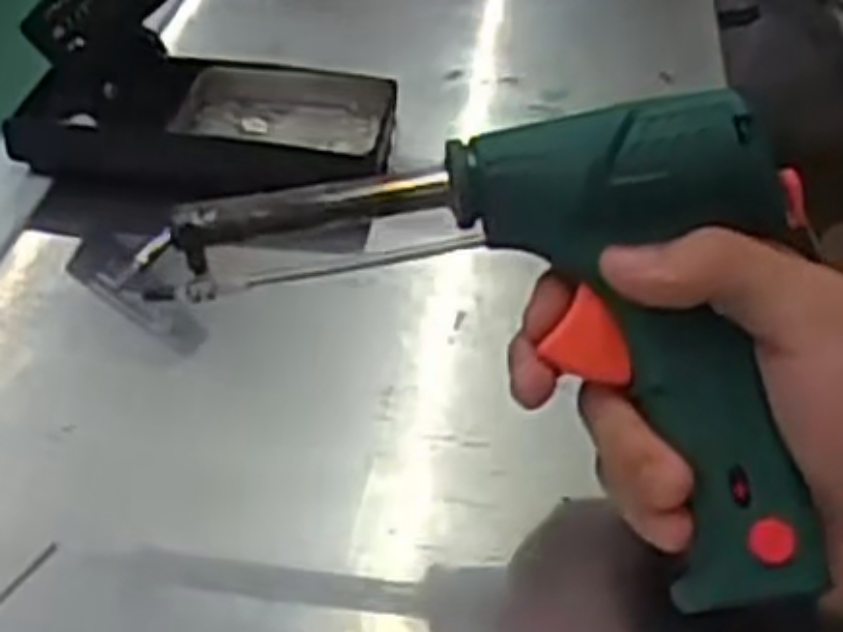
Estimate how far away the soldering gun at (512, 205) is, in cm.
37.7
